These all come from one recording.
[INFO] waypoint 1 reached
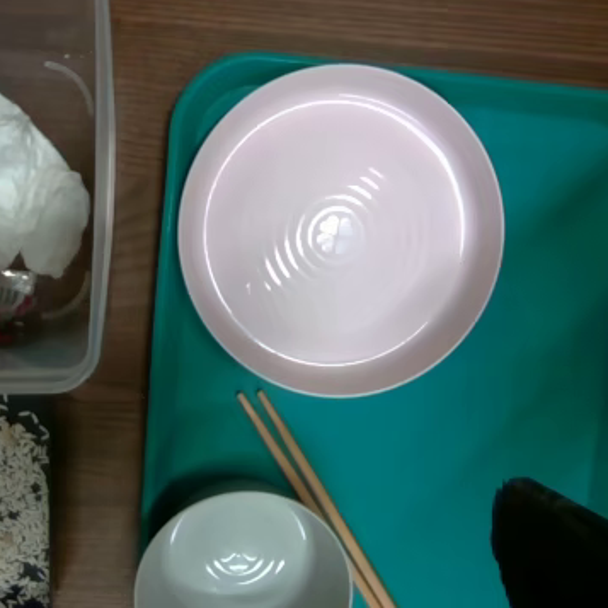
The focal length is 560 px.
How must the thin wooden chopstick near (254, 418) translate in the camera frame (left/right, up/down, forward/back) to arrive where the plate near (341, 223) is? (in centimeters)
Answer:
Right by 5 cm, up by 12 cm and back by 1 cm.
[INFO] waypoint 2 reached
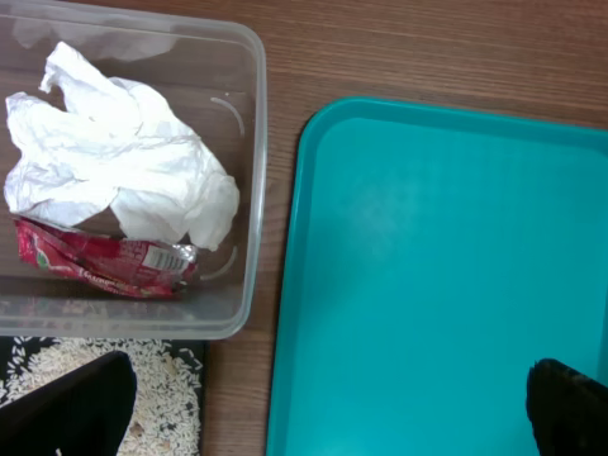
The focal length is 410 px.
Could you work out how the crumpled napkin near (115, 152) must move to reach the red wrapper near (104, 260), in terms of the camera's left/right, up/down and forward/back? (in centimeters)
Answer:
Left by 1 cm, down by 8 cm and forward by 1 cm.
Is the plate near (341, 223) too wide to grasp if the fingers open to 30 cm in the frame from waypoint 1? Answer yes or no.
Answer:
No.
